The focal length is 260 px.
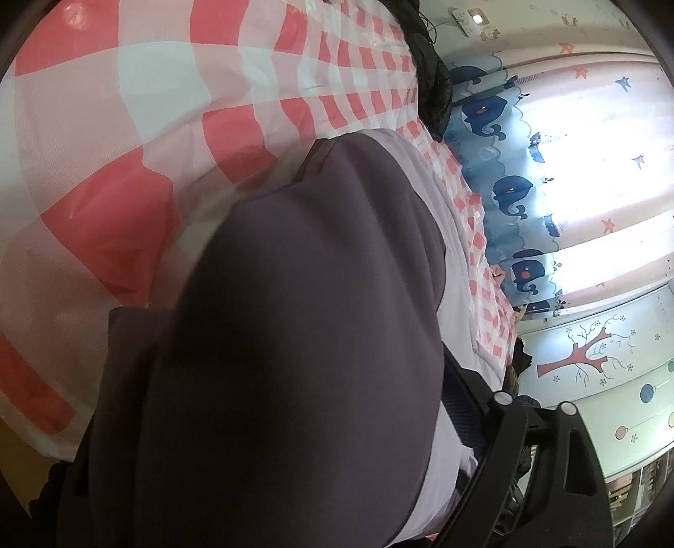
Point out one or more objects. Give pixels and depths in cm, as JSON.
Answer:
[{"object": "red-and-white checked cover", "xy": [177, 139], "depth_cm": 9.1}, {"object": "whale-print curtain", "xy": [510, 189], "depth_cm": 97.3}]

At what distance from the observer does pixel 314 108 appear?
0.25 m

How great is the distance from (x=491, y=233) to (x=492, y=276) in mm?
297

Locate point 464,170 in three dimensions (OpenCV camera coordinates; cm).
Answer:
(59.6, -48.0, 102.0)

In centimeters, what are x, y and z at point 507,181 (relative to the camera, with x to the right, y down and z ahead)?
(80.4, -43.4, 95.5)

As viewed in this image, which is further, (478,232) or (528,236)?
(528,236)

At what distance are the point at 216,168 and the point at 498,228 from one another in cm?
138.6

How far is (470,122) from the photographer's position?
2.832 feet

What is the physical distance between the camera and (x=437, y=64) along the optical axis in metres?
0.62

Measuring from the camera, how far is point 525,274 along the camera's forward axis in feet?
4.14

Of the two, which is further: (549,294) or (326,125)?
(549,294)

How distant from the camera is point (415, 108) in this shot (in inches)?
26.70

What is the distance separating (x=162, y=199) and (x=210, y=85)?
7.4cm

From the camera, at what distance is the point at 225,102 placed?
11.9 cm

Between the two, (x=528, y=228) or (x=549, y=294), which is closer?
(x=528, y=228)

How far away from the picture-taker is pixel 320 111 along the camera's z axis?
261 mm

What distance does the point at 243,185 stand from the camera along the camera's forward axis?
14.0 cm

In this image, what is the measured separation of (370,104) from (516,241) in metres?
1.15
